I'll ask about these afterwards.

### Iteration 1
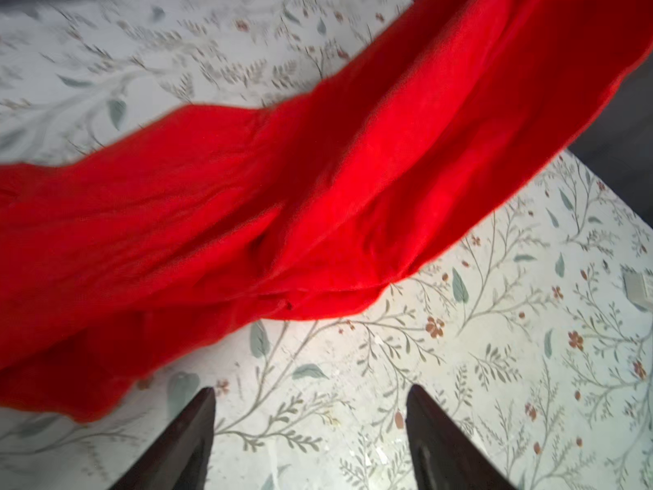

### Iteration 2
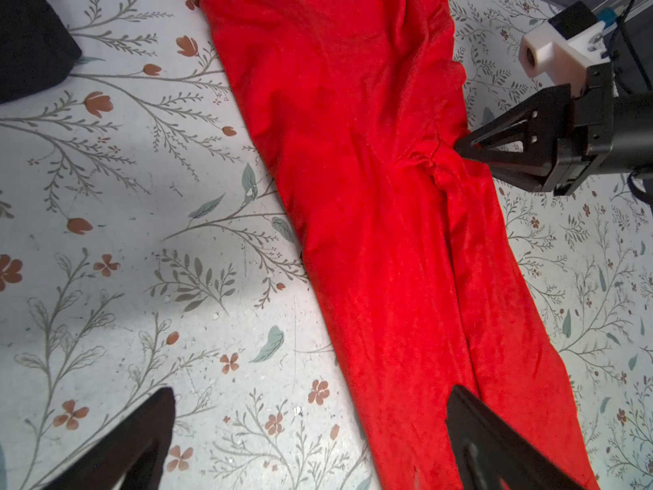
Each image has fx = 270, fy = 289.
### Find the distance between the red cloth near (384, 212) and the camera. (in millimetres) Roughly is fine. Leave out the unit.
236

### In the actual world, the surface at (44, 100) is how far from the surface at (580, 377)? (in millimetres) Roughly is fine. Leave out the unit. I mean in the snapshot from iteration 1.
538

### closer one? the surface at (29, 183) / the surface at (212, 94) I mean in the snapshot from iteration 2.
surface at (29, 183)

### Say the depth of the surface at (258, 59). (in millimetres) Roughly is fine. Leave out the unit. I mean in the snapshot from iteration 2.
201

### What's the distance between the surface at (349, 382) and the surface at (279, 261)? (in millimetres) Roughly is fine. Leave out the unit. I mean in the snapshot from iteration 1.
111

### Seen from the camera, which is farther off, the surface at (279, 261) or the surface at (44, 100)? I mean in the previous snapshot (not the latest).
surface at (44, 100)

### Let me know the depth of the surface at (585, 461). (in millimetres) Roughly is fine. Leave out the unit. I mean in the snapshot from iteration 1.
248

